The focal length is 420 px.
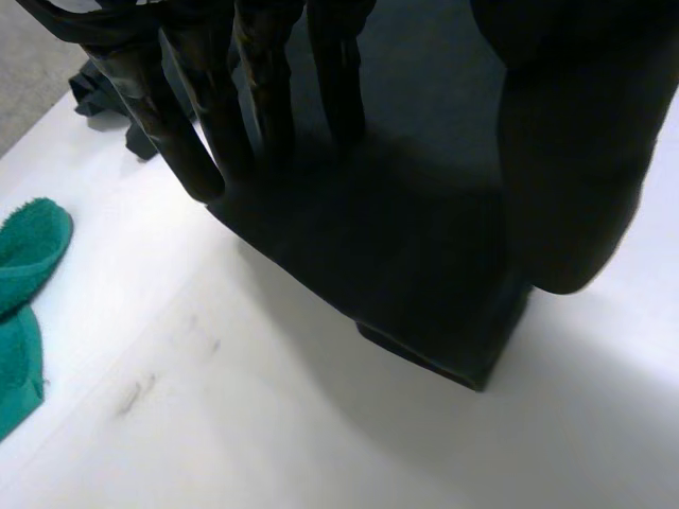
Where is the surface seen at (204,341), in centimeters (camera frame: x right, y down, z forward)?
(-6.8, 4.2, 20.7)

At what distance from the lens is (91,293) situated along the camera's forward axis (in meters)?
0.270

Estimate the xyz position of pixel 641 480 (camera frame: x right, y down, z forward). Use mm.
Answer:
(81, 60, 112)

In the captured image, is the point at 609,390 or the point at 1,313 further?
the point at 1,313

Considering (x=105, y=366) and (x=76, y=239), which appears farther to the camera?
(x=76, y=239)

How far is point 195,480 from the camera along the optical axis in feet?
0.559

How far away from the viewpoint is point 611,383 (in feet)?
0.411

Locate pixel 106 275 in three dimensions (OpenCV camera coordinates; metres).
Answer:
(-0.154, 0.011, 0.272)

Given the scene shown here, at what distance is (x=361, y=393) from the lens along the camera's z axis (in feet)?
0.519

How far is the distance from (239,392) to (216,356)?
0.081ft

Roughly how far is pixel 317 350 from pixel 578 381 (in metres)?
0.096

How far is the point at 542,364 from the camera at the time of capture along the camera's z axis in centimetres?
13.6

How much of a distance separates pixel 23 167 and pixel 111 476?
0.450 m

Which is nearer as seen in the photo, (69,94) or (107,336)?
(107,336)

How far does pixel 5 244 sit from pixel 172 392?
0.705ft

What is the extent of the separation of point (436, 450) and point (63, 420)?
7.93 inches

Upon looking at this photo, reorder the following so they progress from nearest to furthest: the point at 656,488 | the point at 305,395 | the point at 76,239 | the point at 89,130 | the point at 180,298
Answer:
1. the point at 656,488
2. the point at 305,395
3. the point at 180,298
4. the point at 76,239
5. the point at 89,130

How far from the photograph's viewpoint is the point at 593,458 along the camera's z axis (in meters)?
0.118

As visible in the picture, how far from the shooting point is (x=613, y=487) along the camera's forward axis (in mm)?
112

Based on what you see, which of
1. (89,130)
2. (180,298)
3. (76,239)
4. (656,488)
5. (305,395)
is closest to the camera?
(656,488)

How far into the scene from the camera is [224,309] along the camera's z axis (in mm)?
212

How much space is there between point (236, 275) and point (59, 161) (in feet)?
1.111

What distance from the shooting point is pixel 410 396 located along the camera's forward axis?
150 mm
